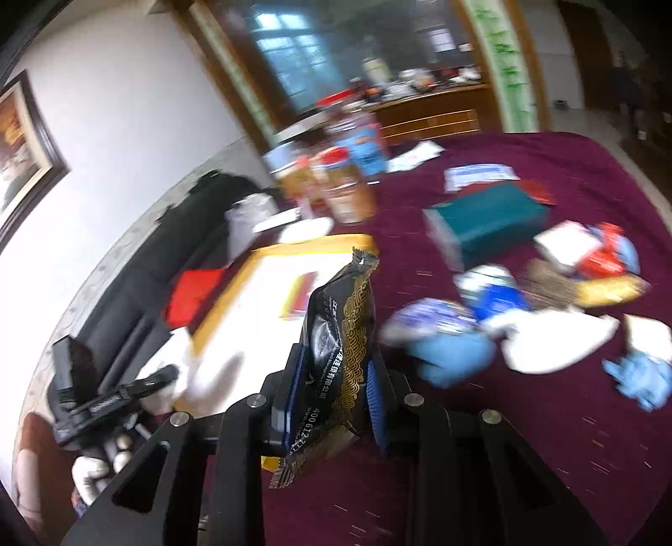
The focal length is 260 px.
i need the depth for point (282, 314)
I need it in centimetres. Round it. Write numbers in words.
Answer:
thirty-six centimetres
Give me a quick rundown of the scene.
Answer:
A black gripper is holding a shiny dark packet in front of a table with a dark purple cover. The table has jars, a yellow-edged white tray, a teal box and assorted packets and crumpled items on it. A black sofa and a framed picture are on the left, and another robot arm is partly visible there too.
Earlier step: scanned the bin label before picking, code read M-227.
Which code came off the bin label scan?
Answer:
M-227
Is point (450, 105) farther from the camera than point (302, 360)? (Y/N)
Answer:
Y
What is the depth value of the teal box located at (487, 219)? I need it in centimetres. Round it. Write numbers in words.
Answer:
twenty-six centimetres
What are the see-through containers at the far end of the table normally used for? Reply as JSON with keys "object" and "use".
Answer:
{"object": "clear jars", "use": "storing loose items or food"}
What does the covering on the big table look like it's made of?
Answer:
Fabric
